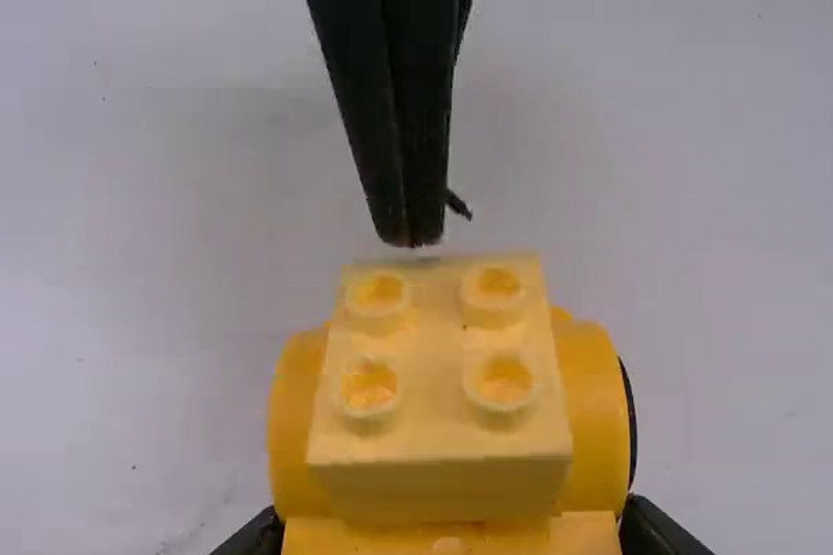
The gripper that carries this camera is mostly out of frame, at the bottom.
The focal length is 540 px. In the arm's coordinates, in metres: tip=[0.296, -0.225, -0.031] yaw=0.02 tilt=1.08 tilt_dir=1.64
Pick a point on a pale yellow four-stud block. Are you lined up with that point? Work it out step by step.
Pale yellow four-stud block: pixel (441, 365)
Spot straight below the gripper: (455, 530)
Offset right in the picture ≈ 0.002 m
Offset up in the picture ≈ 0.011 m
Picture right, in the arm's axes = (cos(yaw), sin(yaw)) = (cos(0.02), sin(0.02)) = (1.000, 0.020)
Picture up, in the arm's axes = (-sin(yaw), cos(yaw)) = (-0.020, 1.000)
Move = offset right × picture right + offset up × picture up = 0.002 × (1.000, 0.020) + 0.011 × (-0.020, 1.000) = (0.002, 0.011) m
Goal = tip + move = (0.296, -0.225) + (0.002, 0.011) = (0.298, -0.214) m
Distance to move = √(0.002² + 0.011²) = 0.011 m
Lined up (within 0.02 m)? 0.011 < 0.02, so yes
